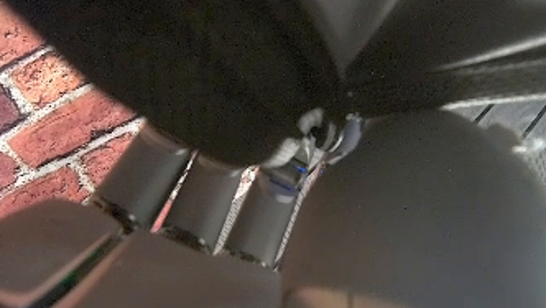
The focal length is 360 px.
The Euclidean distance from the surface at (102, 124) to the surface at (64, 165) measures 72 mm.
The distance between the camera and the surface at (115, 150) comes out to 532 mm.
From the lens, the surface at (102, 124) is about 501 mm away.
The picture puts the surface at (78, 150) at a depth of 496 mm.
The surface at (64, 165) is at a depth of 495 mm.
